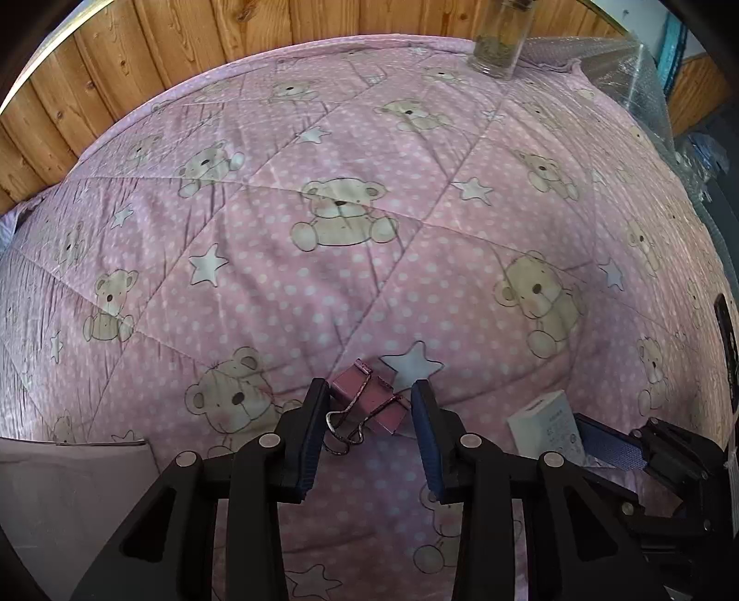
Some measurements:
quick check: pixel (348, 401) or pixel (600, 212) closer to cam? Pixel (348, 401)
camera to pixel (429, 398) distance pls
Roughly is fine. Approximately 4 inches
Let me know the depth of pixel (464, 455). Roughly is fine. Approximately 3 inches
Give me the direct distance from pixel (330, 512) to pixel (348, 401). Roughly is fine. Approximately 2 inches
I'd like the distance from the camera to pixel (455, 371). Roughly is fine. Approximately 5 inches
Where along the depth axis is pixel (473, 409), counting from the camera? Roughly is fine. Approximately 5 inches
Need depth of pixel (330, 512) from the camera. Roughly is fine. Approximately 4 inches
